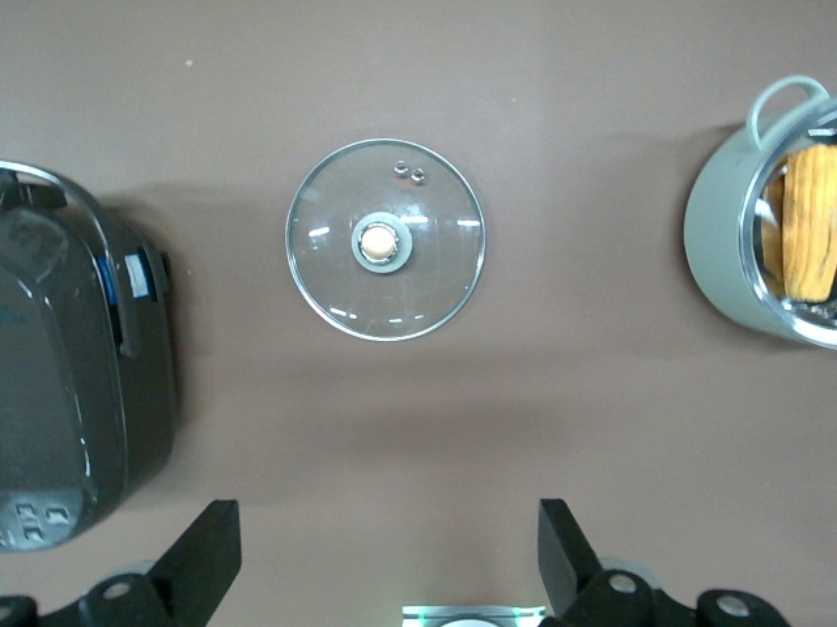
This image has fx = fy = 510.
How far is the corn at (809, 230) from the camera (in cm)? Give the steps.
Actual size: about 15.2 cm
Opposite edges: (809, 148), (809, 301)
Size in the image = 301 - 148 = 153 px
Depth = focal length * actual size / size in the image = 510 * 15.2 / 153 = 50.7 cm
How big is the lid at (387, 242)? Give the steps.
Actual size: about 24.1 cm
Opposite edges: (314, 169), (456, 311)
Size in the image = sqrt((456 - 314)^2 + (311 - 169)^2) = 201 px
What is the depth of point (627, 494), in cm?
65.0
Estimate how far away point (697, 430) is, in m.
0.632
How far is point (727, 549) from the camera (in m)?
0.656
